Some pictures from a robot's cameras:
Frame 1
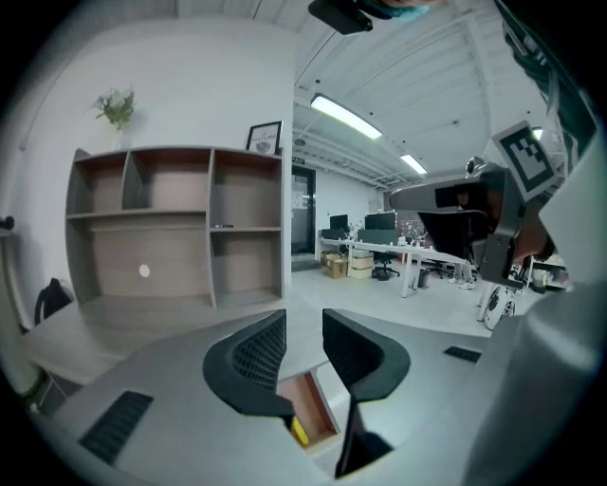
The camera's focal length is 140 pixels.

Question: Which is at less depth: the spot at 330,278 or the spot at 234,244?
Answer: the spot at 234,244

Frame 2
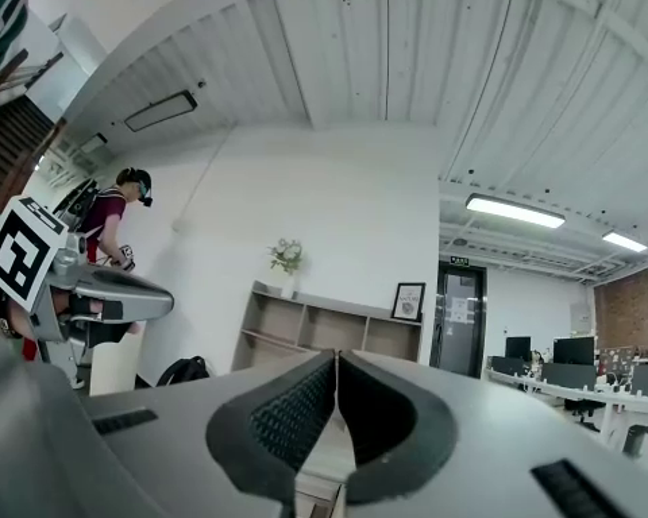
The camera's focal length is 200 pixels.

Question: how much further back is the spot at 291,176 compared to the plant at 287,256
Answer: around 0.36 meters

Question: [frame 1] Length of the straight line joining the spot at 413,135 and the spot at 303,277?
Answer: around 3.68 meters

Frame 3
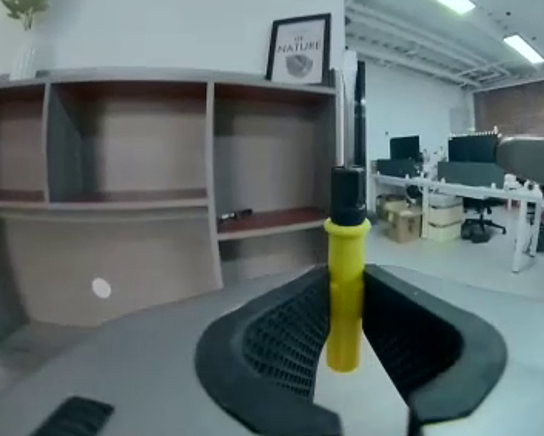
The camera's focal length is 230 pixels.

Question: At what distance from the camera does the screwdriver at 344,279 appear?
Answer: around 0.10 meters

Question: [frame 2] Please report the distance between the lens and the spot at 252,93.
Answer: around 1.51 meters

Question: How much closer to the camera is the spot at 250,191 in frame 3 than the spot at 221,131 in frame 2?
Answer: 1.30 meters

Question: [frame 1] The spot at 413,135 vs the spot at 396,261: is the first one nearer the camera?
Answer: yes

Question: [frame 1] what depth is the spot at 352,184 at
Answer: around 4.33 meters

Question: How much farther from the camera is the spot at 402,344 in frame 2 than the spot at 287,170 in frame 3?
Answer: 0.39 meters

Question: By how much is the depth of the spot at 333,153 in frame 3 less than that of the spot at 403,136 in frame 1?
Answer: 1.65 meters

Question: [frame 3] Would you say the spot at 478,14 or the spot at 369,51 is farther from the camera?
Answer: the spot at 369,51

